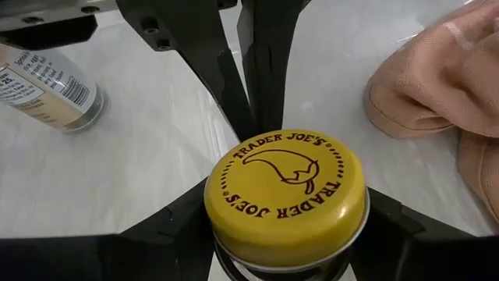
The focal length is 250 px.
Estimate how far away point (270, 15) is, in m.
0.09
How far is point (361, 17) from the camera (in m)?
0.25
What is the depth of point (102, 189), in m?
0.22
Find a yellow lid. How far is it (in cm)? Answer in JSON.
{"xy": [284, 192], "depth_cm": 7.0}
